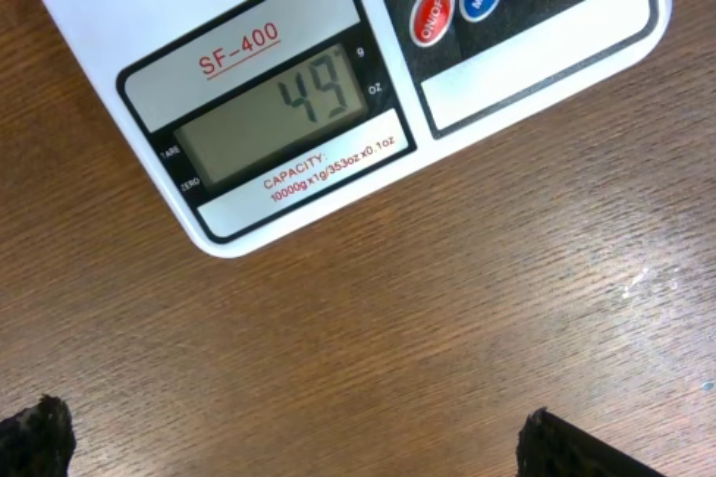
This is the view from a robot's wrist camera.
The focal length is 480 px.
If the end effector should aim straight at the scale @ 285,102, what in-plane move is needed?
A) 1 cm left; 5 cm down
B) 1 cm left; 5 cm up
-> B
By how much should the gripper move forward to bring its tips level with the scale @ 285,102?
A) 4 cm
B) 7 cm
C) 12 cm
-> B
